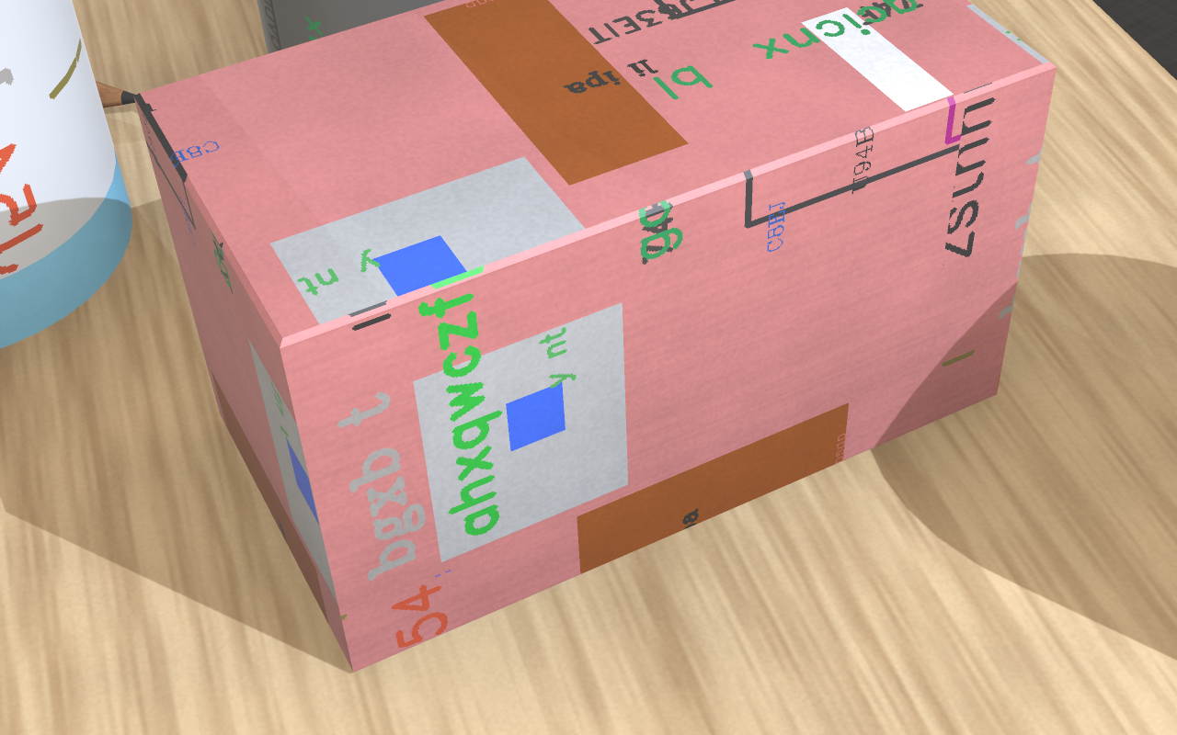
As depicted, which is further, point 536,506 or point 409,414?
point 536,506

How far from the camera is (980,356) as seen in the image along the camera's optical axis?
28.4 cm

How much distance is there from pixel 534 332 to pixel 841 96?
5.8 cm

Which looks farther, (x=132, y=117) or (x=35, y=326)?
(x=132, y=117)

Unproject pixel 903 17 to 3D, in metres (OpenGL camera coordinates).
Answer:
(0.048, 0.054, -0.257)

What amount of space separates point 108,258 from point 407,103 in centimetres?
10.6

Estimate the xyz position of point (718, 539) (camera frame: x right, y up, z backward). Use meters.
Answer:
(0.021, -0.028, -0.273)

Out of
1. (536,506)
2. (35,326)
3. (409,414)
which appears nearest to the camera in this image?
(409,414)

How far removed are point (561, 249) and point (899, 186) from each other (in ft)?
0.185

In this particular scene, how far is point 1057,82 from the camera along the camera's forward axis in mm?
363

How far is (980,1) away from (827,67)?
0.156 meters

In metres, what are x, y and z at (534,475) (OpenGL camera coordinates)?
(-0.008, -0.016, -0.248)

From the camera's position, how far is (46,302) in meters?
0.315

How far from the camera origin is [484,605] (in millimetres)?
261

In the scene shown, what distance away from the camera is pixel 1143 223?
32.7 centimetres

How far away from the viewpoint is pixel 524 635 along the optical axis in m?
0.261

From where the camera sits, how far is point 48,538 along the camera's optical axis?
0.279m

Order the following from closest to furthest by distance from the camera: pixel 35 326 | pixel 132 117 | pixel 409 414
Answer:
pixel 409 414 → pixel 35 326 → pixel 132 117

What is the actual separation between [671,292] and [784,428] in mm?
44

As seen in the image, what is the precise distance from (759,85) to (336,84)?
6.3 centimetres

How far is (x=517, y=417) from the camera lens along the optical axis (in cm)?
23.8

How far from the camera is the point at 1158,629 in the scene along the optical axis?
0.844ft
